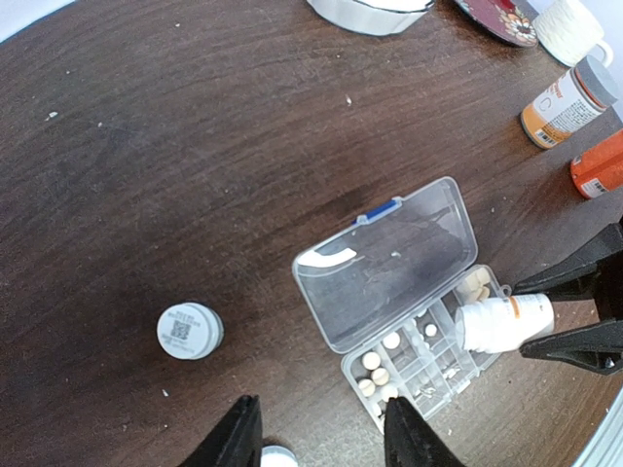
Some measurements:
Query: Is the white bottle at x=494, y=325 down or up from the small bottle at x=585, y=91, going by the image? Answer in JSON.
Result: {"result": "down"}
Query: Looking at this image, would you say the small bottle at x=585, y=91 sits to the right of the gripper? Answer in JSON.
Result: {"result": true}
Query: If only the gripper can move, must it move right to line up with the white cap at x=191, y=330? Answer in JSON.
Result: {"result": false}
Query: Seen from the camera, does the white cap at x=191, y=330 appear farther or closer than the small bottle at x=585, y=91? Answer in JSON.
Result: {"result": "closer"}
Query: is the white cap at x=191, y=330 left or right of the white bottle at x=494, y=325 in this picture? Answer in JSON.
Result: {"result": "left"}
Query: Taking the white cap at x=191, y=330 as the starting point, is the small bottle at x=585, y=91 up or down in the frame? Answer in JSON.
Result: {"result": "up"}
